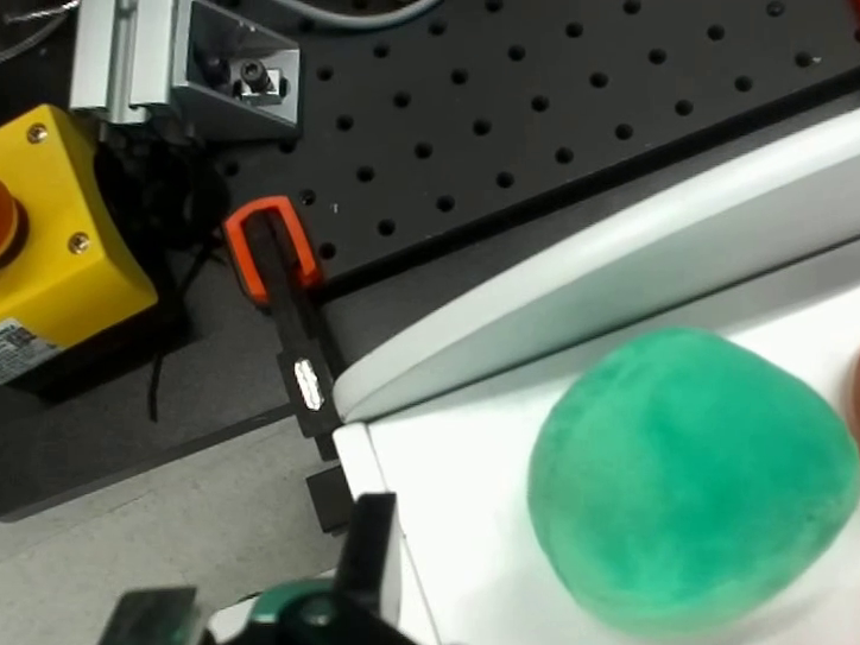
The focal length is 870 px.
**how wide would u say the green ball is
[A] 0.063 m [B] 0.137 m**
A

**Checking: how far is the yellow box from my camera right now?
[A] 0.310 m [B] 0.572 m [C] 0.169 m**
A

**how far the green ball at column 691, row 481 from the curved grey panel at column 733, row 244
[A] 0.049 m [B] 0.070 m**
B

